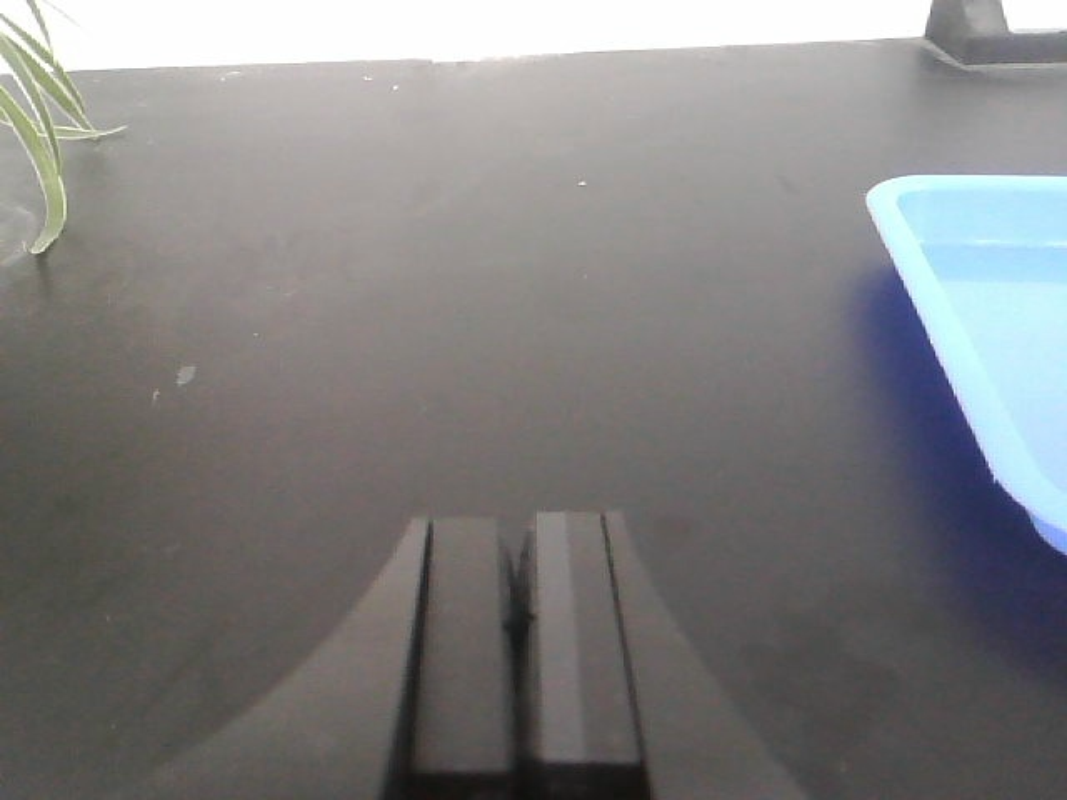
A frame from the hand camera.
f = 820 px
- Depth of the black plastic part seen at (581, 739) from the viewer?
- 7.4cm
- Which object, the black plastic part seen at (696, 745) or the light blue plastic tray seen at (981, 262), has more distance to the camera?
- the light blue plastic tray
